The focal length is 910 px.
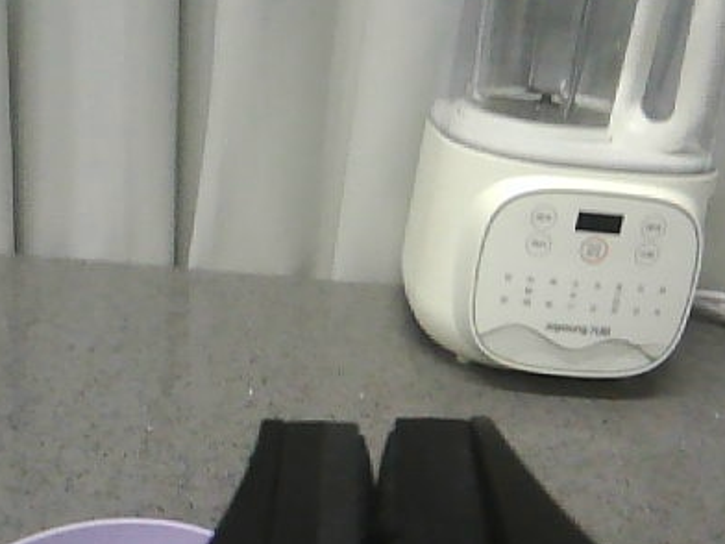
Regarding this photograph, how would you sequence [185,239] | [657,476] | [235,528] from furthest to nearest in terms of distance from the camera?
[185,239] → [657,476] → [235,528]

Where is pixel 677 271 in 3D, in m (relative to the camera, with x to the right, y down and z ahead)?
(0.211, -0.001, 0.614)

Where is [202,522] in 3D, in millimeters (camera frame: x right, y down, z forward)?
(-82, 129, 478)

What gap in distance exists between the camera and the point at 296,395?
612 millimetres

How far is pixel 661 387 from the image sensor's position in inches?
26.64

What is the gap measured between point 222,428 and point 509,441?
0.180 metres

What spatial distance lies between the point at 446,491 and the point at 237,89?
0.673 meters

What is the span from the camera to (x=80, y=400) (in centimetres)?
57.7

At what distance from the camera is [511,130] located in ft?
2.037

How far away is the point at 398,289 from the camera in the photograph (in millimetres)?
800

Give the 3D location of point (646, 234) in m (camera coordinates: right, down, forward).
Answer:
(0.187, -0.025, 0.601)

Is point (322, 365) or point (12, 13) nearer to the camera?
point (322, 365)

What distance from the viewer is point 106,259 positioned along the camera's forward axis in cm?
79.2

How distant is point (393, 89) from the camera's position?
2.450 ft

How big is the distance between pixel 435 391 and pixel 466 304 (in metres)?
0.065

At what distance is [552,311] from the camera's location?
617mm

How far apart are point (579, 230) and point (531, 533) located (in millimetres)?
527

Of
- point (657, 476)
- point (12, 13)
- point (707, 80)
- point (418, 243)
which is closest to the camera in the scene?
point (657, 476)

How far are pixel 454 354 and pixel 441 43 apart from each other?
9.94 inches

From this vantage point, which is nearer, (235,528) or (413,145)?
(235,528)

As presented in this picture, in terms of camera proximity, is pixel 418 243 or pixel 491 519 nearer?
pixel 491 519

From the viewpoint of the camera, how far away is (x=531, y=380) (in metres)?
0.666

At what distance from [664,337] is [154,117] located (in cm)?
43.1
